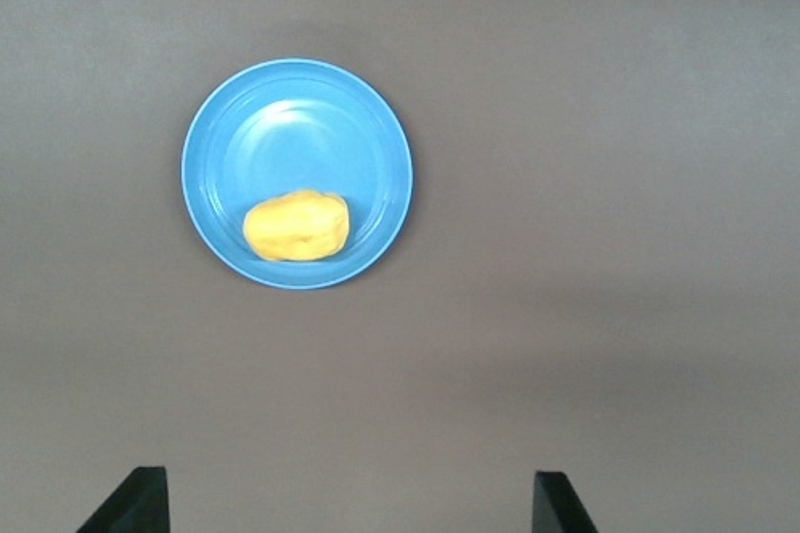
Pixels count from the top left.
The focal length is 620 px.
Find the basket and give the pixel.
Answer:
I can't tell, because I don't see any basket.
